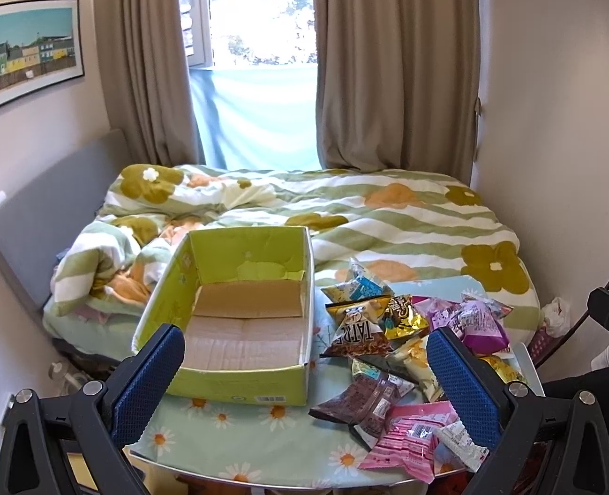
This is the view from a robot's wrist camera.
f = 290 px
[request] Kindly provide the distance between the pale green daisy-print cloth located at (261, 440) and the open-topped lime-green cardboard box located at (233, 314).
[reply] 248 mm
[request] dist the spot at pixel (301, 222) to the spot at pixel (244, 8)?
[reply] 1334 mm
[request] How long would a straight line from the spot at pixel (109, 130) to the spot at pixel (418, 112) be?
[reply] 1782 mm
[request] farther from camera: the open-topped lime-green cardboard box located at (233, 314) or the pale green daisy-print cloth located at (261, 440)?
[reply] The open-topped lime-green cardboard box
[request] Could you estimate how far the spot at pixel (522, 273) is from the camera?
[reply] 765 mm
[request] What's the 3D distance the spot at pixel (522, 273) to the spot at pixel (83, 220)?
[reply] 1773 mm
